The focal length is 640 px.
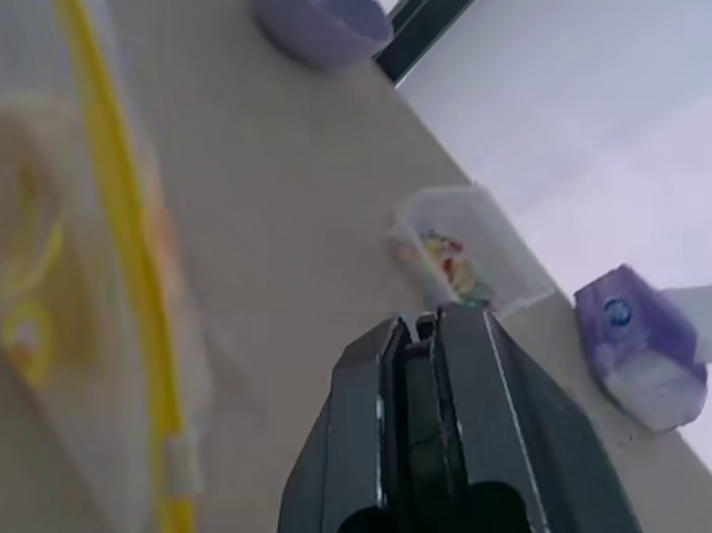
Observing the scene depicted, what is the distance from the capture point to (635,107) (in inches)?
30.05

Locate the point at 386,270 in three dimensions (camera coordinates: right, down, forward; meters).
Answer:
(0.021, 0.003, 0.438)

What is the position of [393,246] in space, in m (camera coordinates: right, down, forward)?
(0.027, -0.014, 0.464)

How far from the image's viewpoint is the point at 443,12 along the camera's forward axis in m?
0.842

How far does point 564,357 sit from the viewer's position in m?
0.518

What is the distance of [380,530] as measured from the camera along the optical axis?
6.1 centimetres

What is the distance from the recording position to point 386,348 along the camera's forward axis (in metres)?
0.083

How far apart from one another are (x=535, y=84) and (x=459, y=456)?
32.16 inches

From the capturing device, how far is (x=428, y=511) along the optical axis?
2.56 inches

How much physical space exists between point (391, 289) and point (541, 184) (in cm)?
46.4

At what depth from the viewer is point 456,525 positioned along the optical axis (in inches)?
2.47

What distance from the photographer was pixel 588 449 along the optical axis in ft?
0.206

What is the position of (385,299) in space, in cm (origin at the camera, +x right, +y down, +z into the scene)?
(1.9, 2.2, 41.3)

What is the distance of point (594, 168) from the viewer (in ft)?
2.588

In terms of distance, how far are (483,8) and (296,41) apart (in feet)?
1.336
